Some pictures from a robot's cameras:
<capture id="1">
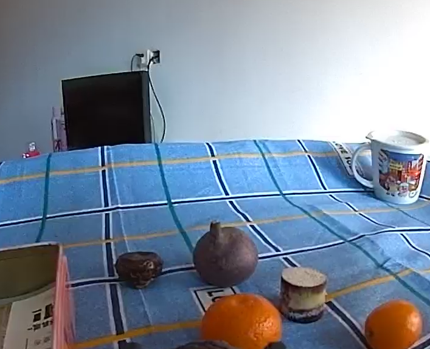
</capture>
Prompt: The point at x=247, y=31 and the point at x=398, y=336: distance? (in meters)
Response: 1.47 metres

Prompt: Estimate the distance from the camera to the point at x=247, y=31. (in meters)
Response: 1.48 metres

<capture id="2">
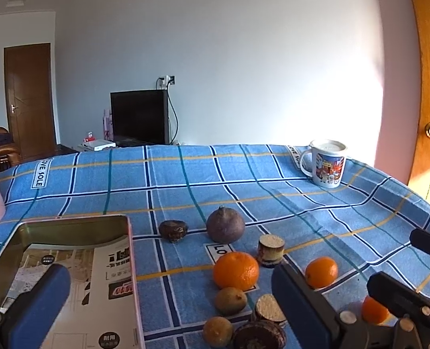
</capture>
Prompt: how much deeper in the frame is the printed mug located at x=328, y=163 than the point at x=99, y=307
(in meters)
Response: 0.33 metres

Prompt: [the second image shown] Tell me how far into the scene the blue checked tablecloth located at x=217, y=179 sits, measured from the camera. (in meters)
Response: 0.52 metres

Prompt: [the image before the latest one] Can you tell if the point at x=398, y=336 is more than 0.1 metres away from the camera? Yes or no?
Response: yes

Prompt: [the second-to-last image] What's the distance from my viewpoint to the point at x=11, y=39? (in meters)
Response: 2.95 metres

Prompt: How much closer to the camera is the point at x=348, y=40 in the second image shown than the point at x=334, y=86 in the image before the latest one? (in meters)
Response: 0.32 metres

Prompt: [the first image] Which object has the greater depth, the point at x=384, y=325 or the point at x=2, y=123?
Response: the point at x=2, y=123

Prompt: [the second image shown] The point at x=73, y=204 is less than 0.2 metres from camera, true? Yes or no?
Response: no

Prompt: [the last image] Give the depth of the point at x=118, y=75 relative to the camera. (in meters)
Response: 2.22 metres

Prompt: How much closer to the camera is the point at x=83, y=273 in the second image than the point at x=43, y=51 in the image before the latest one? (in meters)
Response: 2.35 metres

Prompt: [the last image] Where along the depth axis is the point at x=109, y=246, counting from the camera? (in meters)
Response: 0.28 metres

